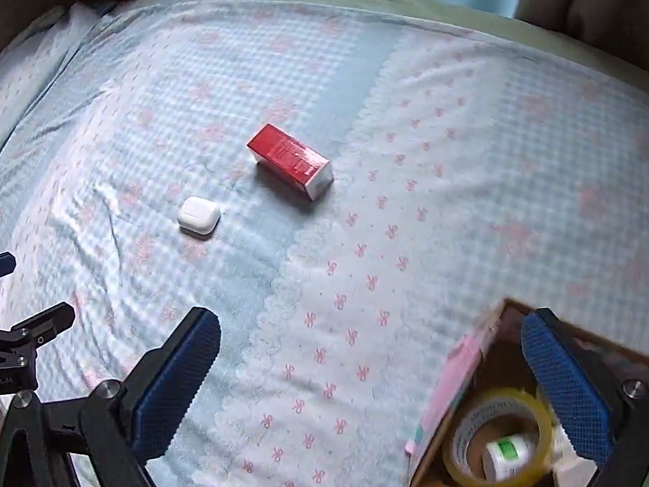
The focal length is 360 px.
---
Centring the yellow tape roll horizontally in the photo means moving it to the left.
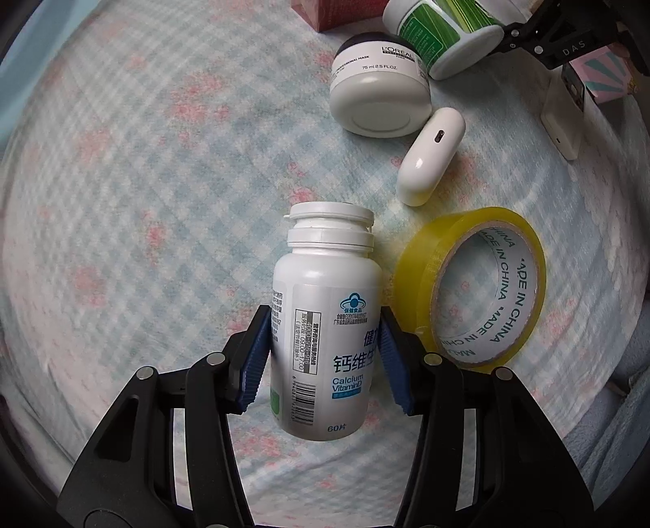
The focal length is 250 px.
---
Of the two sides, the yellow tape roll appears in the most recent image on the right.
